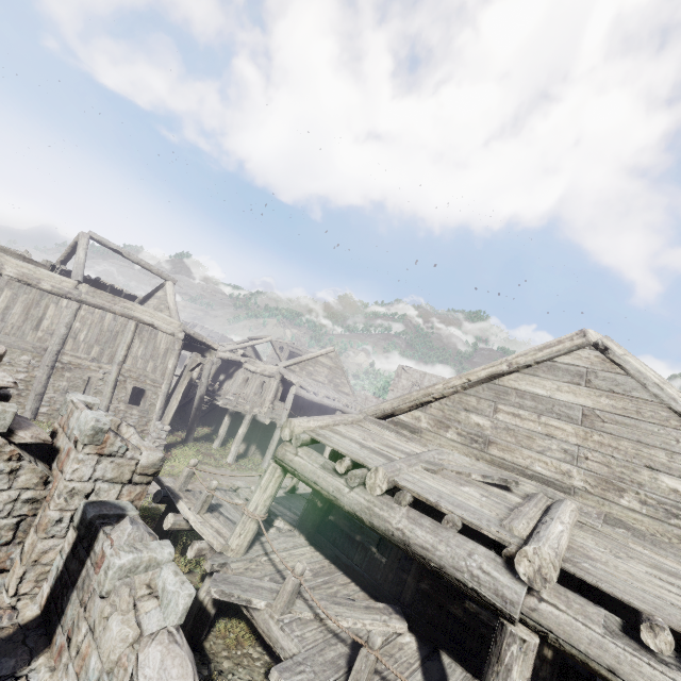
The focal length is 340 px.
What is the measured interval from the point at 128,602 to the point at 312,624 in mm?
2750

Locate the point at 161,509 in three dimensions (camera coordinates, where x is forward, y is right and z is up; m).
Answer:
(10.59, -5.58, -5.25)

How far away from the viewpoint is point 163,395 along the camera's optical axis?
57.2 ft

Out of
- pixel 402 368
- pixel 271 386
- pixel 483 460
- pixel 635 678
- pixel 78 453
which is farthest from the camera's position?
pixel 402 368

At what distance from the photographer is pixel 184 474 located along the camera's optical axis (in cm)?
806

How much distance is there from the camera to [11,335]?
13.1 m

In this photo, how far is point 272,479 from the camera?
663cm

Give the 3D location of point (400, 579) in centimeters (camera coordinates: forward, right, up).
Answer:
(656, 116, -460)

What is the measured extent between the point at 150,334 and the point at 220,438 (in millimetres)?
7380

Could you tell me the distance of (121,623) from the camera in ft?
13.1

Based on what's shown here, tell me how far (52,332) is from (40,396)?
2622mm

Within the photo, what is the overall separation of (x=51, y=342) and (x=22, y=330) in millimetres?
982

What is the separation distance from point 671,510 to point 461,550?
3501mm

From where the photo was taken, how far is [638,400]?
5.70 m

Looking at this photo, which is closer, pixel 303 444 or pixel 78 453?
pixel 78 453

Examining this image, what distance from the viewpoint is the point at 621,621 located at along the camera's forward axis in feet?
12.0

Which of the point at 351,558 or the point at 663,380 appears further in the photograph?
the point at 351,558

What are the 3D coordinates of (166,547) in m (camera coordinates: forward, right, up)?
(4.85, -2.48, -2.95)

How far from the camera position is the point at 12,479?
4.89m

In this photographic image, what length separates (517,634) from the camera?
3676mm

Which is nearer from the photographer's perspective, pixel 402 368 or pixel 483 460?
pixel 483 460

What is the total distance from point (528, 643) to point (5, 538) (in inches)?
278

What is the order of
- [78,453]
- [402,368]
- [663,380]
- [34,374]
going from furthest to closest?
[402,368], [34,374], [663,380], [78,453]
